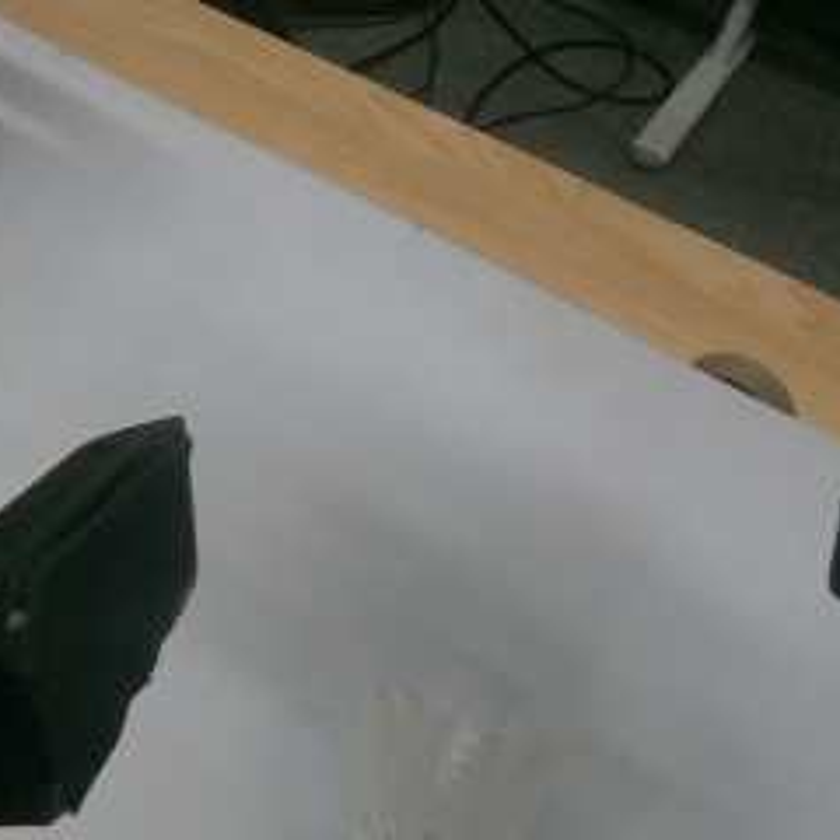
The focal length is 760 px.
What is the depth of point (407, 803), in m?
0.213
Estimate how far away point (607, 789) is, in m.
0.222
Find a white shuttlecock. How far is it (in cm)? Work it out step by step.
Pixel: (456, 778)
Edge pixels: (355, 764), (565, 764)
Size in the image = 565 - 355 = 210 px
True size ~ 6.2 cm
Distance from the camera = focal length * true size / size in the image = 760 * 6.2 / 210 = 22.4 cm
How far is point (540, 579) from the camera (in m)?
0.253
